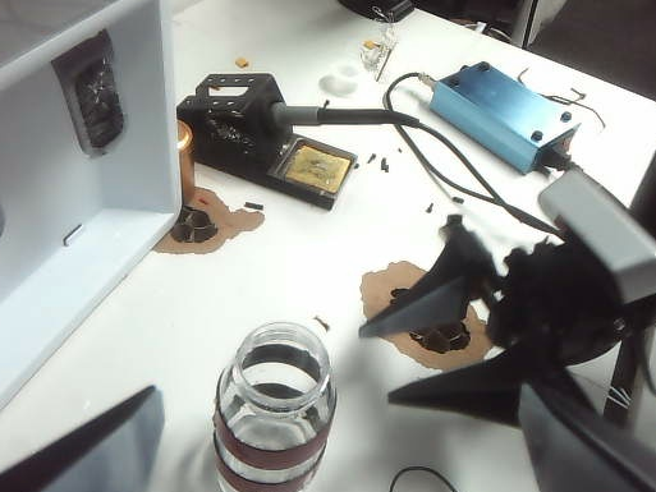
Range to the black soldering station? -> about 51.6 cm
The surface at column 609, row 252 is how far from the surface at column 504, row 207? -> about 30.3 cm
